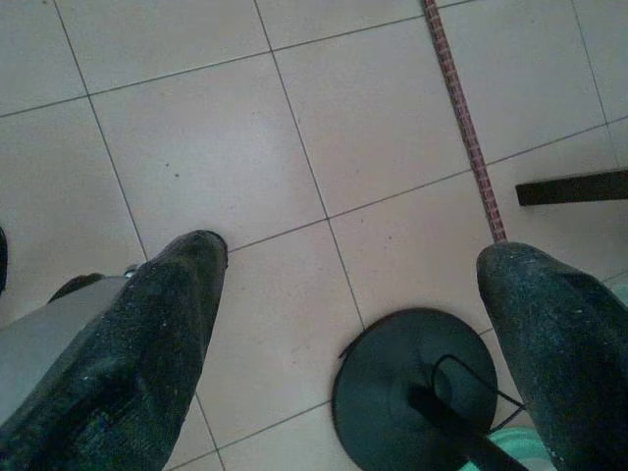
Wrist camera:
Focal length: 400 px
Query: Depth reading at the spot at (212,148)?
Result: 666 mm or so.
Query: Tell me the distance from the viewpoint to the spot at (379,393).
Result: Its depth is about 704 mm.
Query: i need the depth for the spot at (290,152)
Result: That's 698 mm.
